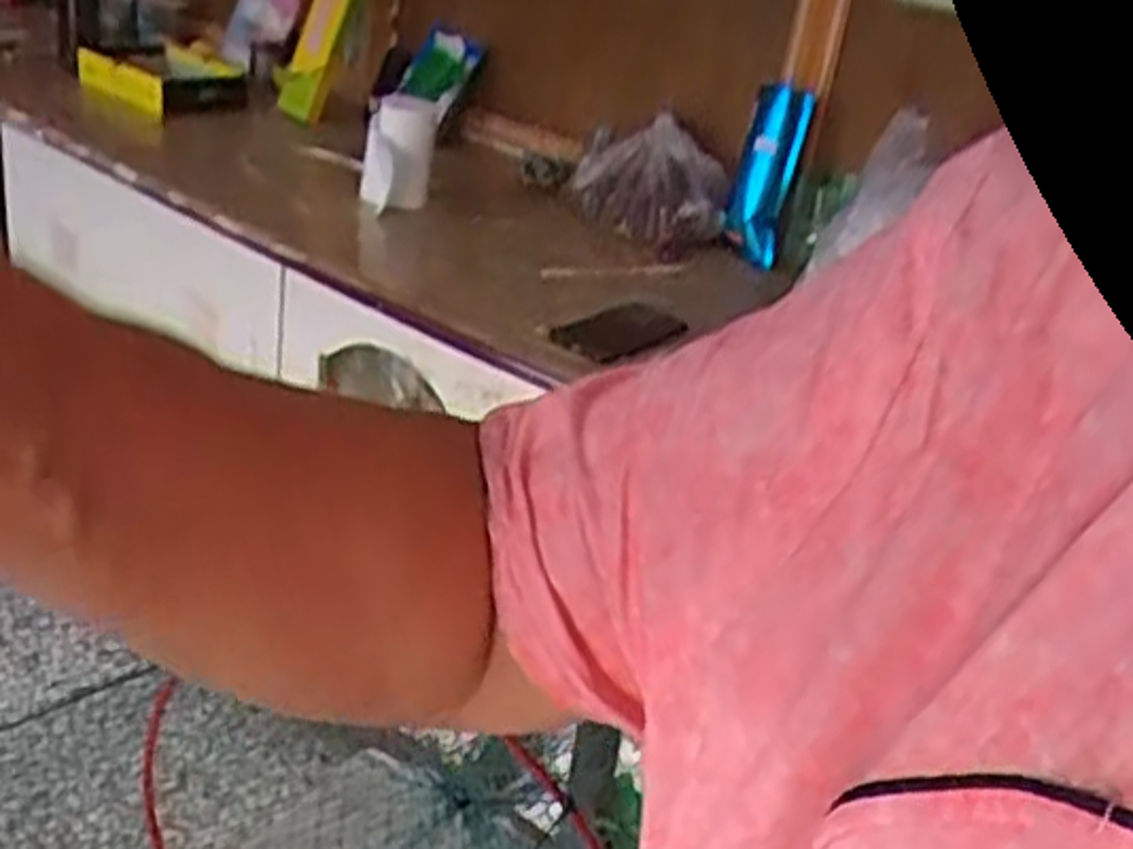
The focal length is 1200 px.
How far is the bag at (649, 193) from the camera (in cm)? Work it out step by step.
Edges: (580, 158), (722, 231)
Actual size ≈ 21.9 cm
Apparent size = √((722 − 580)² + (231 − 158)²) = 160 px
Distance from the camera = focal length × actual size ÷ apparent size = 1200 × 21.9 ÷ 160 = 164.2 cm
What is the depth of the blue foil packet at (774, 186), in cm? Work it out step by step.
Edges: (790, 83), (745, 258)
Actual size ≈ 23.4 cm
Apparent size = √((790 − 745)² + (258 − 83)²) = 181 px
Distance from the camera = focal length × actual size ÷ apparent size = 1200 × 23.4 ÷ 181 = 155.1 cm
